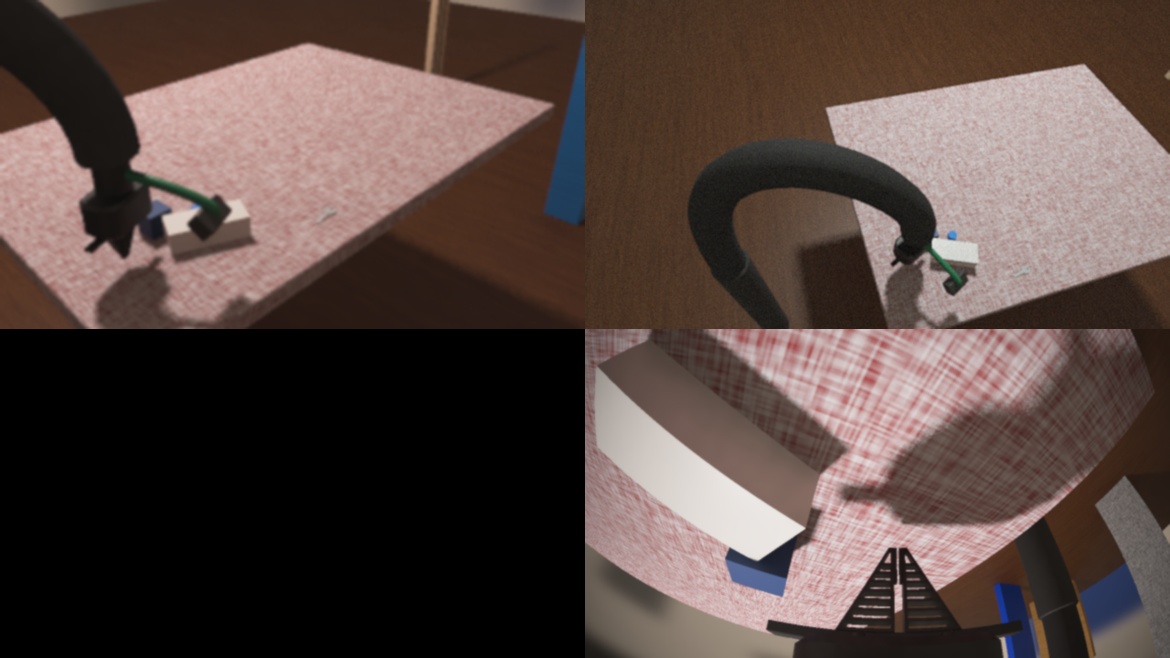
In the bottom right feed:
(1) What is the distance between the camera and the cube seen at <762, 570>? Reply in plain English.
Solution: Close to 112 millimeters.
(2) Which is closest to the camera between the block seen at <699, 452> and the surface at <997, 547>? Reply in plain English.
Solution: The block seen at <699, 452>.
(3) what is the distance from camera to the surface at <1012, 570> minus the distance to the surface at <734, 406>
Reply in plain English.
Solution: I'd say 1560 millimeters.
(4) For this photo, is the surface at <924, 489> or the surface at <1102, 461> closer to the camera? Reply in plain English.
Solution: The closer one is the surface at <924, 489>.
